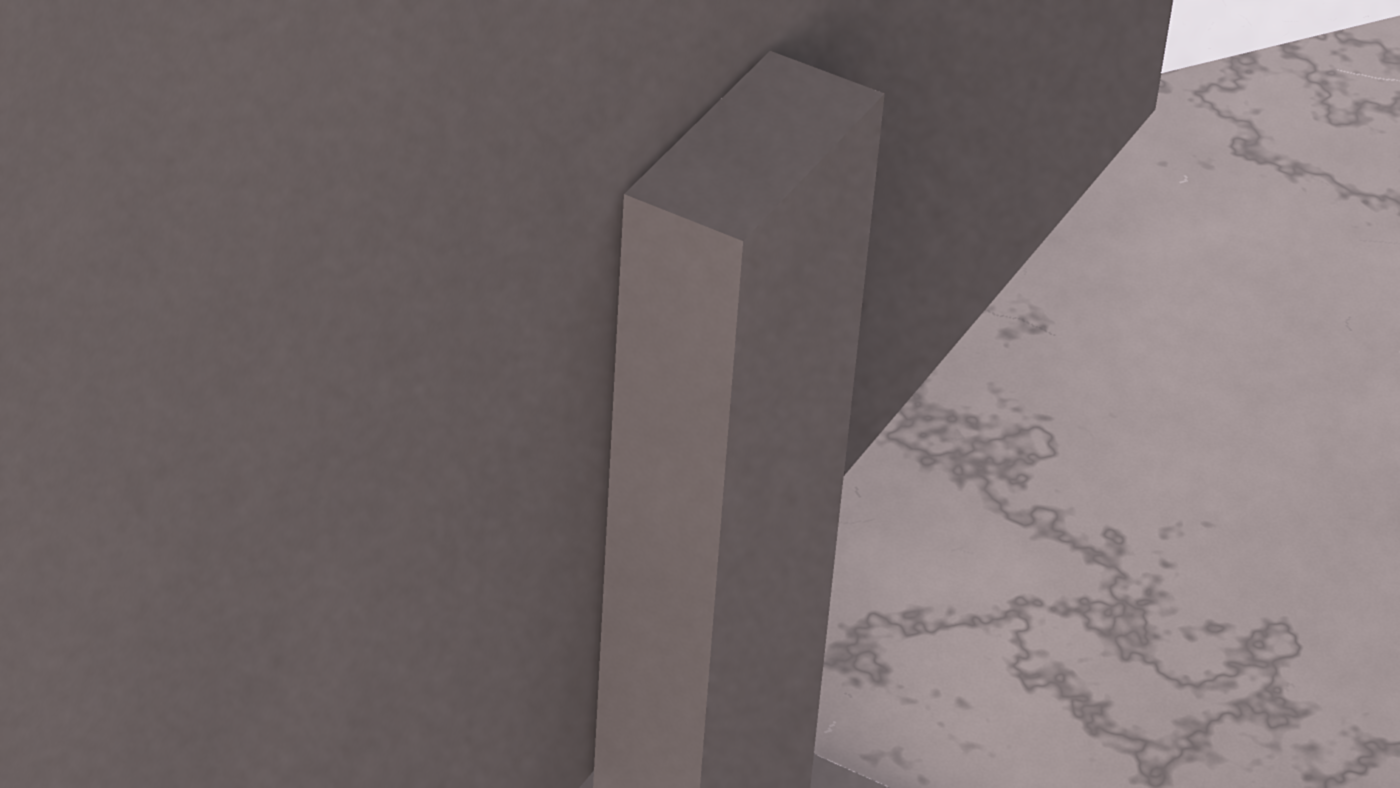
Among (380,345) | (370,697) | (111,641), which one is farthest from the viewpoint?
(370,697)

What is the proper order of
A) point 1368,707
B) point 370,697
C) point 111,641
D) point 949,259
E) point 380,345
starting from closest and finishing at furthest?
point 111,641 < point 380,345 < point 370,697 < point 949,259 < point 1368,707

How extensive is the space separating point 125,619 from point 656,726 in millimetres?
205

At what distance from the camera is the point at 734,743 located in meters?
0.762

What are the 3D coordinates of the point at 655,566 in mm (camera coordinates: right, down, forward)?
(-9, 34, 722)

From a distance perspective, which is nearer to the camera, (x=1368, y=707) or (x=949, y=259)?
(x=949, y=259)

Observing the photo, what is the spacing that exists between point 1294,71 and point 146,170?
0.740 metres

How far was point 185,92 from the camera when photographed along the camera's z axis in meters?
0.521

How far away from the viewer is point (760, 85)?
69.8 centimetres

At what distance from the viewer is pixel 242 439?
575 mm

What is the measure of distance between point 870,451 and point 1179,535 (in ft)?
0.298

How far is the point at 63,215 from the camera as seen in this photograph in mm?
504

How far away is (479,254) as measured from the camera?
62.8 centimetres

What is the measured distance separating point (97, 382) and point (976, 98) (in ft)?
1.130

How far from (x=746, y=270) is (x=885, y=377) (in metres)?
0.184

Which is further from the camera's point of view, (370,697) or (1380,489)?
(1380,489)

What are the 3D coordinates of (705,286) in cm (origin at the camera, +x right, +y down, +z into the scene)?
(0.1, -2.0, 67.2)

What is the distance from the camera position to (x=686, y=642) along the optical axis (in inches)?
28.72

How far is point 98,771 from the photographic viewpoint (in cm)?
57.3

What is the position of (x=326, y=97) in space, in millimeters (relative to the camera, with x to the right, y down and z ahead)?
(-57, -45, 558)

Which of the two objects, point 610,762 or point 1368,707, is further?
point 1368,707

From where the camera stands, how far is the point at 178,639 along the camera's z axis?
58.1cm

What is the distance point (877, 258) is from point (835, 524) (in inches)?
2.88
